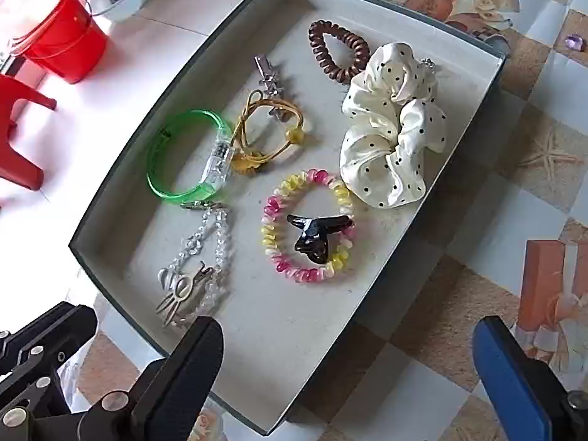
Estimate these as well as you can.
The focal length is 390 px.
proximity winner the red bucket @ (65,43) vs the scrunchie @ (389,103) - The scrunchie.
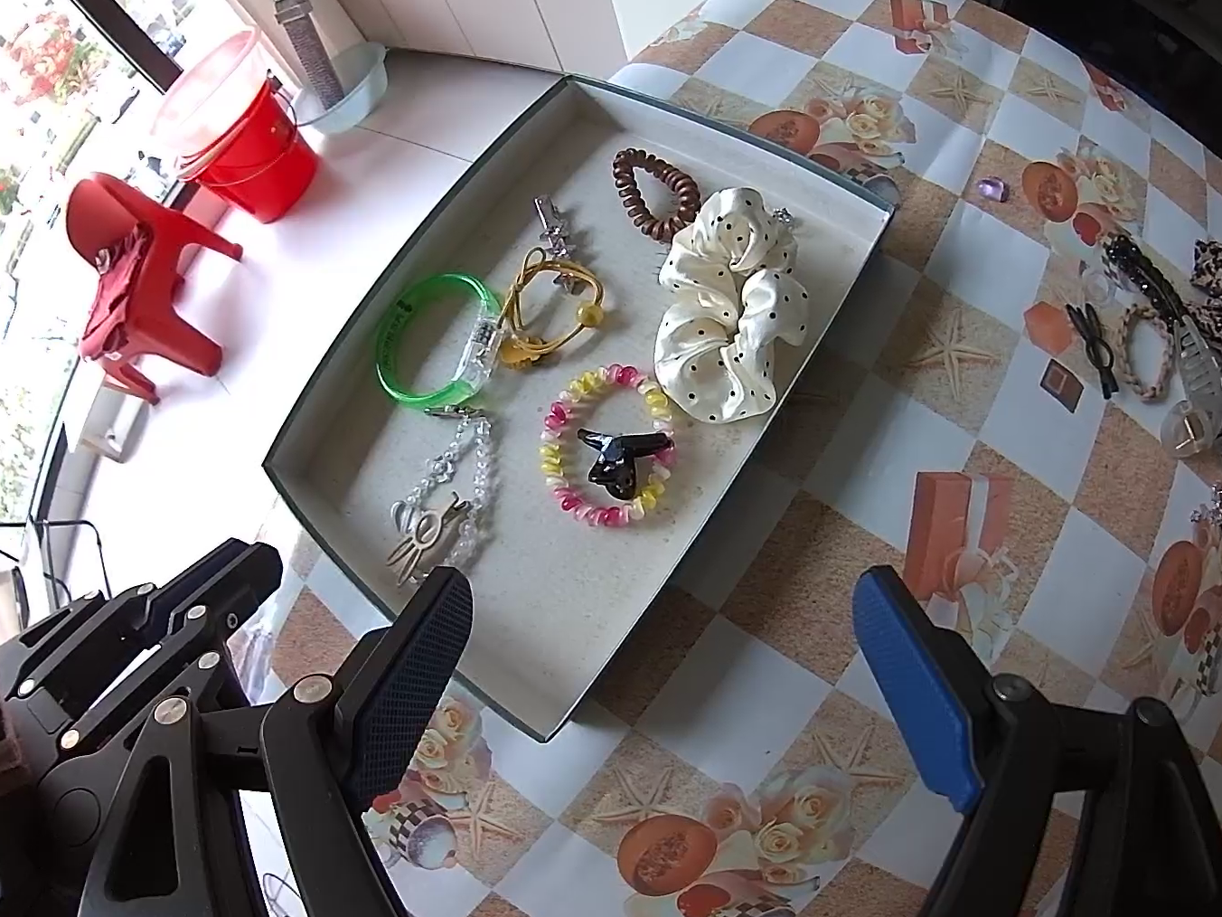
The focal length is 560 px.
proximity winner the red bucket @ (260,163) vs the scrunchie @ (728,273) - The scrunchie.
